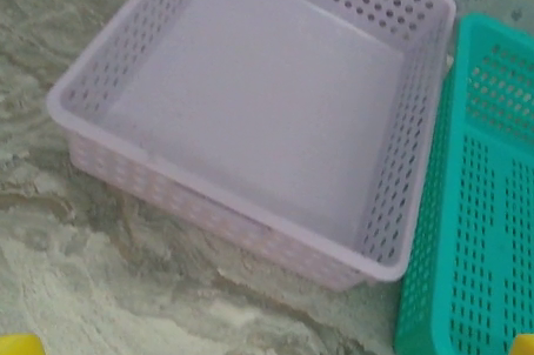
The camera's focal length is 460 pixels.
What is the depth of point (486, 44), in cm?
44.6
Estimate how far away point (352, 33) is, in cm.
52.4
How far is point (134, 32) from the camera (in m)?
0.359
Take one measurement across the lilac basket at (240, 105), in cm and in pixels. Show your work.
Physical span ≈ 25.5 cm
Opposite edges: (123, 7), (429, 155)
Span in the image = sqrt((429 - 123)^2 + (155 - 7)^2) = 340 px
